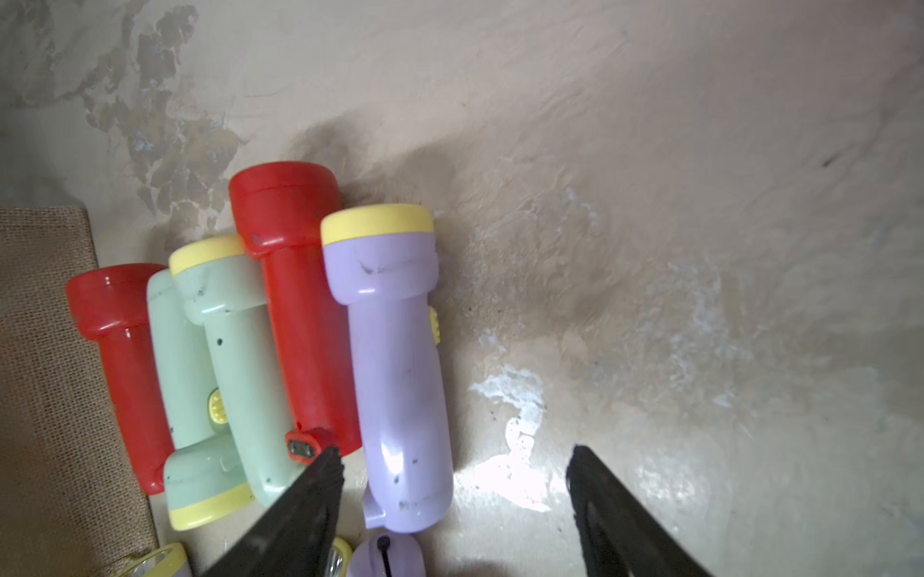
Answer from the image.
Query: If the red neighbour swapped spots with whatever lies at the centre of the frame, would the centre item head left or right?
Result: Left
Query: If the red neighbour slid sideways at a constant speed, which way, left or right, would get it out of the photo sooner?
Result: Left
